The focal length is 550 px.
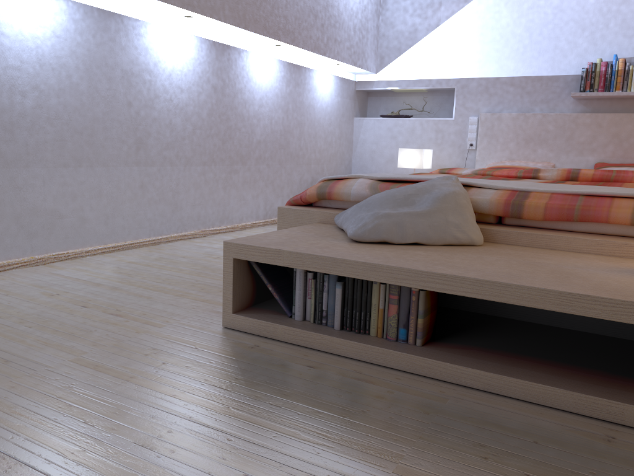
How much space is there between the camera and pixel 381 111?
5734 mm

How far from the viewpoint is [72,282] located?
243cm

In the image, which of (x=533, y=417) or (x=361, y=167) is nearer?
(x=533, y=417)

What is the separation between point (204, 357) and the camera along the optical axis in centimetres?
164

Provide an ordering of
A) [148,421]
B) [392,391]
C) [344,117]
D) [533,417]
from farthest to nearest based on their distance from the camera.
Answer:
[344,117] > [392,391] > [533,417] > [148,421]

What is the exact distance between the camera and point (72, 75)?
2.79m

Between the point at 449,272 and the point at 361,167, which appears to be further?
the point at 361,167

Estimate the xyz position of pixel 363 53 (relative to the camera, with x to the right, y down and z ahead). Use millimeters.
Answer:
(427, -1707, 5087)

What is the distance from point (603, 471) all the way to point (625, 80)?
12.9ft

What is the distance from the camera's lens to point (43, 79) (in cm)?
266

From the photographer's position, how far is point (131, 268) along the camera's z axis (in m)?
2.74

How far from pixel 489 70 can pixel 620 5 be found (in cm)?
107

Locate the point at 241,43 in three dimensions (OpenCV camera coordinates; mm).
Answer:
(-536, -1383, 3912)

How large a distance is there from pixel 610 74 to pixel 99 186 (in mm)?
3785

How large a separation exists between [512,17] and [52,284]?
4221 mm

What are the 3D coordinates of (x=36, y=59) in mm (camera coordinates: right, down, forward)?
(-1339, -849, 2618)

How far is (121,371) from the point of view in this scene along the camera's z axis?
1514mm

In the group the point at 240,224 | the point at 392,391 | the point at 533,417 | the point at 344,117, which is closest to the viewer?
the point at 533,417

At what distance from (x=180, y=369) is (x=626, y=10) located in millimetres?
4481

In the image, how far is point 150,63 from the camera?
3217 millimetres

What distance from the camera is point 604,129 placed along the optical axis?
172 inches

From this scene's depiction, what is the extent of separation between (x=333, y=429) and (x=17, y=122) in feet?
7.18

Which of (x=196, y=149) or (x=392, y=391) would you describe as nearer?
(x=392, y=391)
